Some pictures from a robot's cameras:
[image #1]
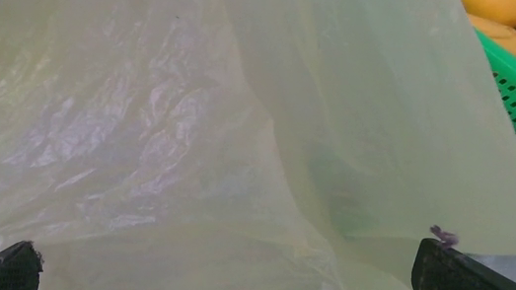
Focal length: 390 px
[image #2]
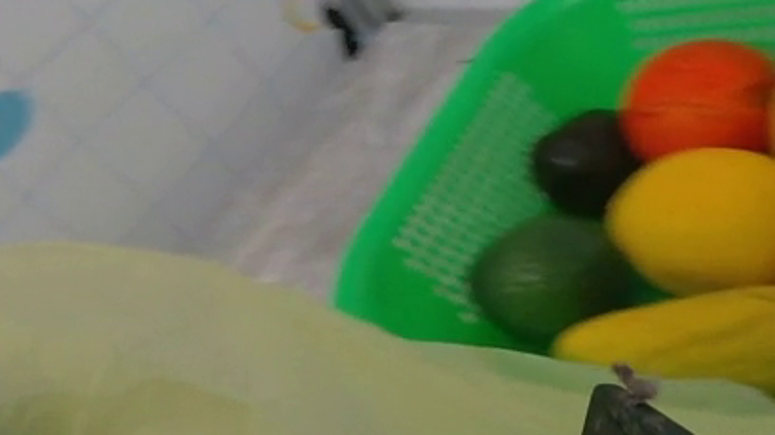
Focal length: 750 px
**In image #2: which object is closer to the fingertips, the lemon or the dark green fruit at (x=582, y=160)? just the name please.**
lemon

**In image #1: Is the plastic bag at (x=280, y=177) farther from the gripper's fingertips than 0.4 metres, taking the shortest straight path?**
No.

